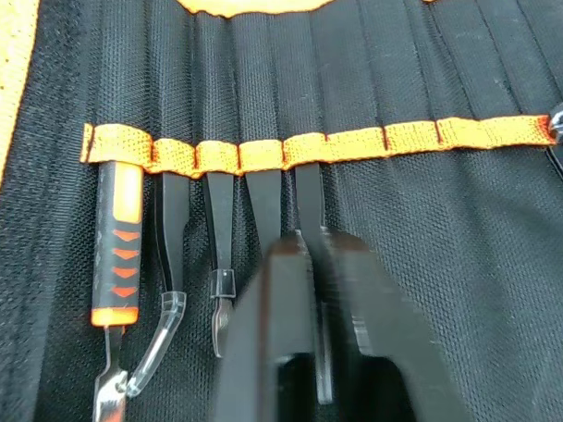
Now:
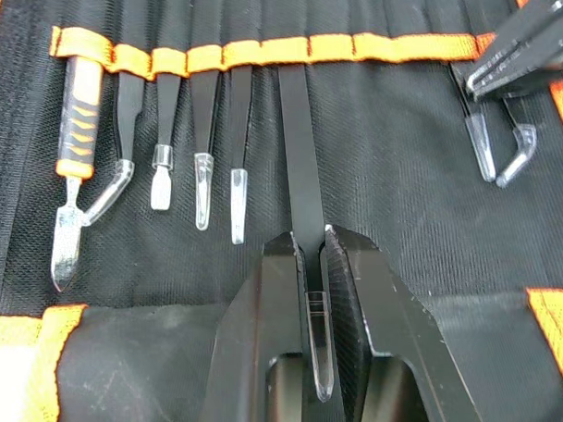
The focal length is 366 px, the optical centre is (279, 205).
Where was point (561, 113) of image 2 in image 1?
out of view
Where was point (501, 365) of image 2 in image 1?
out of view
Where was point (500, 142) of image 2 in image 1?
out of view
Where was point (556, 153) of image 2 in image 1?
out of view
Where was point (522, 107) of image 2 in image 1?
out of view
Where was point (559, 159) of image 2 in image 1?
out of view
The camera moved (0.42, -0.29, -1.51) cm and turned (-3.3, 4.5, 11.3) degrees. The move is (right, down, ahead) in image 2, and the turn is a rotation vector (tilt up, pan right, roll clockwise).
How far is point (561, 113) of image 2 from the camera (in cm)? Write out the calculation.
Same point in image 1: out of view, so can't triangulate
Depth ≈ 12.7 cm
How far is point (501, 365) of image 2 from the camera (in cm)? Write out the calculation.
Same point in image 1: out of view, so can't triangulate
Depth ≈ 9.9 cm
